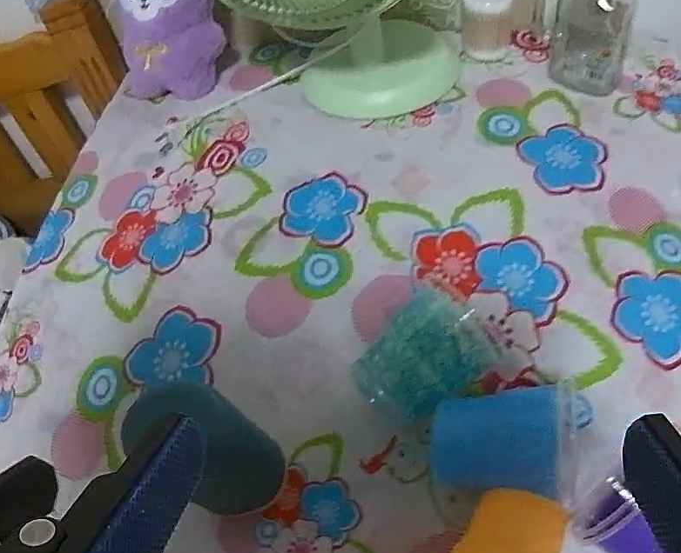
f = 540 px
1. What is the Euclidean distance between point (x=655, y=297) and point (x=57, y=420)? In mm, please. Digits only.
491
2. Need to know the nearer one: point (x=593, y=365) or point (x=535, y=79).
point (x=593, y=365)
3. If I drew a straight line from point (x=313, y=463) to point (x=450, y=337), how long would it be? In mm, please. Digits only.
127
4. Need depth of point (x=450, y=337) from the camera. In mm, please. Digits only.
305
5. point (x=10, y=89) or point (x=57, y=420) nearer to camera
point (x=57, y=420)
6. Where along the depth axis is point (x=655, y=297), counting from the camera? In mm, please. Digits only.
358
